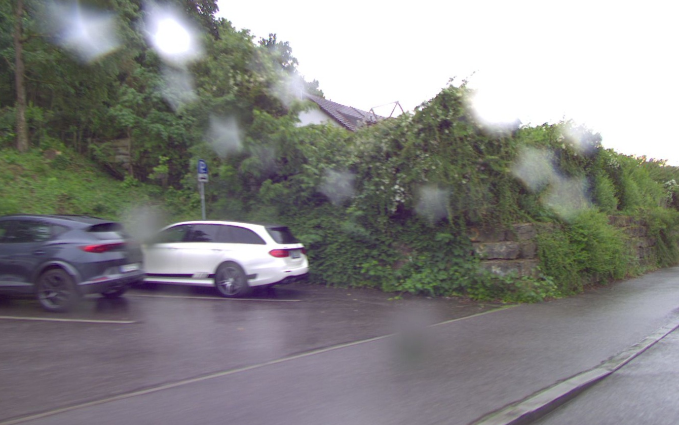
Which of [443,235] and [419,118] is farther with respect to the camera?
[419,118]

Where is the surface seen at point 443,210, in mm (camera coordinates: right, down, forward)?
(2360, -50, 11856)

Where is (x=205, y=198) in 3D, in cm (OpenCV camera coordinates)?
(-424, -45, 1562)

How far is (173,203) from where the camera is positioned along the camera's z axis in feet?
57.5

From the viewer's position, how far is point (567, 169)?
562 inches

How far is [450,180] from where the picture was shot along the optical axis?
10707mm

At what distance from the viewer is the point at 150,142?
18.2 metres

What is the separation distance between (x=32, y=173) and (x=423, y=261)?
14.2 m

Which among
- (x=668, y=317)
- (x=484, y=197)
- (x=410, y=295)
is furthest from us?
(x=484, y=197)

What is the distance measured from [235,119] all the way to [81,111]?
1206 centimetres

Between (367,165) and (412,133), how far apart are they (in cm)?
146

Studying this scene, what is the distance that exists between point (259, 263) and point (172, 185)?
9822 millimetres

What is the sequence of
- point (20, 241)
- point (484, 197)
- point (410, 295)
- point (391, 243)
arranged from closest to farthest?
point (20, 241) < point (410, 295) < point (484, 197) < point (391, 243)

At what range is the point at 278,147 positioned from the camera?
1315 cm

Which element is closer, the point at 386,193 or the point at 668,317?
the point at 668,317

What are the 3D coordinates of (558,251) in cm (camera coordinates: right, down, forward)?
(466, 81, 1133)

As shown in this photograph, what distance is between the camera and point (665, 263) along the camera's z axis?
64.7 feet

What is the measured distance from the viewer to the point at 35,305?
7870 mm

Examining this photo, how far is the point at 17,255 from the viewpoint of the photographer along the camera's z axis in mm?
7631

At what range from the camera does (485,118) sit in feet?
35.8

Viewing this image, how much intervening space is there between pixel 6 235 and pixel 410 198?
806cm

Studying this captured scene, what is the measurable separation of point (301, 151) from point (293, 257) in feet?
12.3

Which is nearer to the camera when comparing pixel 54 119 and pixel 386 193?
pixel 386 193
